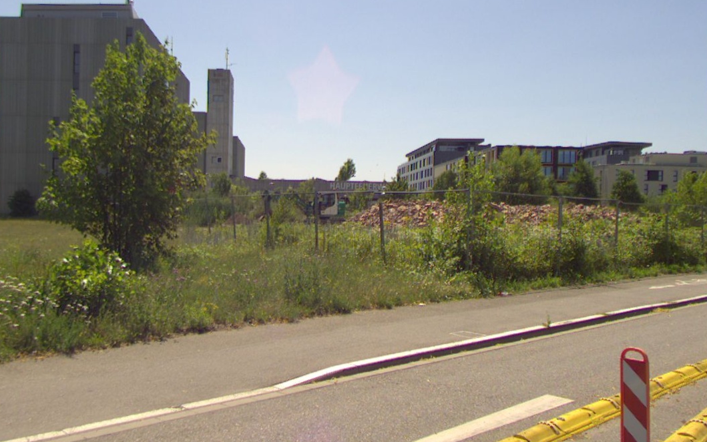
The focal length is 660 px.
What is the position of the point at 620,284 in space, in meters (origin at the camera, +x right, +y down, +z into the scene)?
(5.90, 1.37, 15.72)

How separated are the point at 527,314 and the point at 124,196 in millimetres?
8820

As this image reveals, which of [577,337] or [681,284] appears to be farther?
[681,284]

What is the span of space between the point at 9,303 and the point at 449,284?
24.5 feet

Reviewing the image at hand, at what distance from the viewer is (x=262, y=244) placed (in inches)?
868

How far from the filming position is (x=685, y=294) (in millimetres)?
14388

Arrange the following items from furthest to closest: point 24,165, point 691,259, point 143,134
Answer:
point 24,165, point 691,259, point 143,134

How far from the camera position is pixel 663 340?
9014 millimetres

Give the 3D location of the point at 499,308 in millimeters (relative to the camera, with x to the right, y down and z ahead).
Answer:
(2294, 1343, 10997)

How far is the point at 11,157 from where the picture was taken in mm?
75210

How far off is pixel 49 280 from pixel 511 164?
67.1 meters

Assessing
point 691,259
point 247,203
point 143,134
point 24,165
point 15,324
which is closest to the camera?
point 15,324

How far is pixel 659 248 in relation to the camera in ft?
67.6

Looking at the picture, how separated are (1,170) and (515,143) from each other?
59362 mm

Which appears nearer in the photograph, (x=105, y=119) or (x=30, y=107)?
(x=105, y=119)

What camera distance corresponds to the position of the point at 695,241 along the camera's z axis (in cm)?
2325

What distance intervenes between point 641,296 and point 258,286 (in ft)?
26.0

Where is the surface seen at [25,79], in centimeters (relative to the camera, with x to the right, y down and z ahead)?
(-3929, -1635, 7533)

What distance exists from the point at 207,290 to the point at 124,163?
7.47m

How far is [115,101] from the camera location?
1462 centimetres

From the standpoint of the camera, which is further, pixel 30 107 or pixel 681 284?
pixel 30 107

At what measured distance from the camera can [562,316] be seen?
410 inches

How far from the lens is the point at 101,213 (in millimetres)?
14544
